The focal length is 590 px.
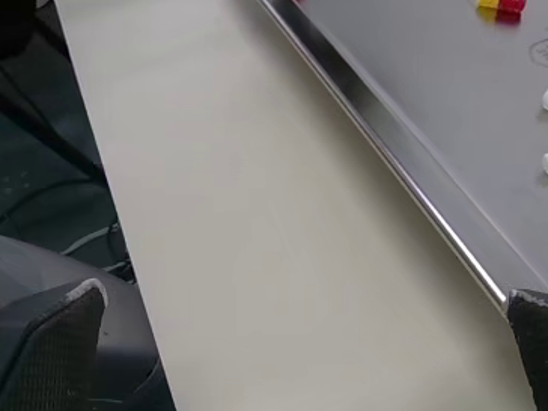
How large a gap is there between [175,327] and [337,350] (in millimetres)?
47

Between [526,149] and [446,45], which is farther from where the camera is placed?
[446,45]

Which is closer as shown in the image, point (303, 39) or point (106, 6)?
point (303, 39)

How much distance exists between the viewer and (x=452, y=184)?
163mm

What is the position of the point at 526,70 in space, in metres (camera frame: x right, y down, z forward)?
(0.095, -0.051, 0.227)

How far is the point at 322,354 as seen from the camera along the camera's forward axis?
0.506 ft

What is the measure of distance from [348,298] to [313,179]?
0.166 ft

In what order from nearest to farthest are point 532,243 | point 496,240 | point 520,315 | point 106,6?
point 520,315, point 496,240, point 532,243, point 106,6

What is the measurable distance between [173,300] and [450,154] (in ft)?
0.340

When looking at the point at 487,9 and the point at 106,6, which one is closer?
the point at 487,9

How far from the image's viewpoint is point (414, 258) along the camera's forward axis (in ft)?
0.568

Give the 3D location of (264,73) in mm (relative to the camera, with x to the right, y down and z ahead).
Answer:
(-4, -54, 249)

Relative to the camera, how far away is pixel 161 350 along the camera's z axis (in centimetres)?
16.1

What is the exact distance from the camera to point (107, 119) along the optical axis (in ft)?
0.787

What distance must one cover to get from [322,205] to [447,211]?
0.048 meters

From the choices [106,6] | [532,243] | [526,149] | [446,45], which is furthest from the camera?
[106,6]

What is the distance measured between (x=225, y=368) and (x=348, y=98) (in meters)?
0.093

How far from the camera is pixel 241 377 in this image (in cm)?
15.2

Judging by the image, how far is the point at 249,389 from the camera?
0.149 metres

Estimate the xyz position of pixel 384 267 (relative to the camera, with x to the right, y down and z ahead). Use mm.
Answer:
(32, 18, 172)

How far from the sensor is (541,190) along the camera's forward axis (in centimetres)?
18.4

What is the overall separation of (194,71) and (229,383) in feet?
0.490

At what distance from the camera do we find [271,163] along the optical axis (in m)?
0.210
